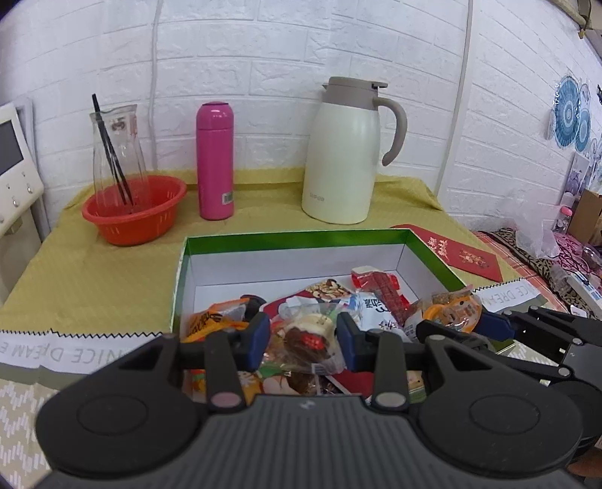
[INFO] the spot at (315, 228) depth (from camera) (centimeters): 49
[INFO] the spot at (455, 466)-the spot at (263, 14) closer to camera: spot at (455, 466)
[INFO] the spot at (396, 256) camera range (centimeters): 37
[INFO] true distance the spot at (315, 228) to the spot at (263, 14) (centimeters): 41
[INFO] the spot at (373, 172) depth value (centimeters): 48
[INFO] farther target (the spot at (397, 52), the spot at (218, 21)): spot at (397, 52)
